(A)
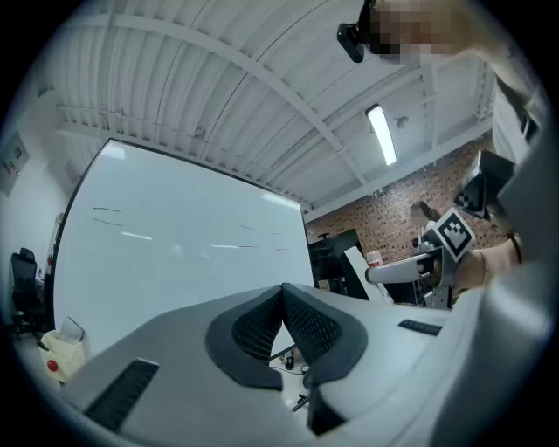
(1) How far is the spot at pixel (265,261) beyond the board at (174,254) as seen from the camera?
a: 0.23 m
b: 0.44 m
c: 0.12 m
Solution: a
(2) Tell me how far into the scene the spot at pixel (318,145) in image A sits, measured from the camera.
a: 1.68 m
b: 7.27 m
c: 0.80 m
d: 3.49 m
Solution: a
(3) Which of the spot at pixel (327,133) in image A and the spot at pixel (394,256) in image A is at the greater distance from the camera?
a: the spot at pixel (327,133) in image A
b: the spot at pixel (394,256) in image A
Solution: b
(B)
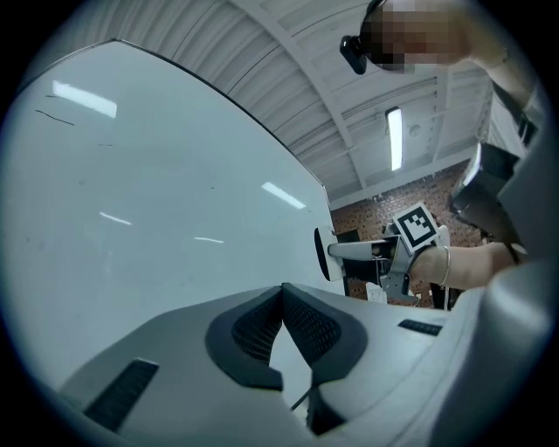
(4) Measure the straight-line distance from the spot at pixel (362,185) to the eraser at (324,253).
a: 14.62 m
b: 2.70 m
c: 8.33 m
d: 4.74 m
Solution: b
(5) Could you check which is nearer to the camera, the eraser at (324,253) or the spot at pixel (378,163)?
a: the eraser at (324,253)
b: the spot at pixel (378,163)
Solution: a
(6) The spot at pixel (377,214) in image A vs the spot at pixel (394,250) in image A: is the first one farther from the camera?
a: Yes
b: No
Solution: a
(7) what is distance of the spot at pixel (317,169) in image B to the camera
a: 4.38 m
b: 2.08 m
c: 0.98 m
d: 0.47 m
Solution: b
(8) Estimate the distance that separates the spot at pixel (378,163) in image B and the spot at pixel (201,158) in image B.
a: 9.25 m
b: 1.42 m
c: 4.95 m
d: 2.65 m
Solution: d
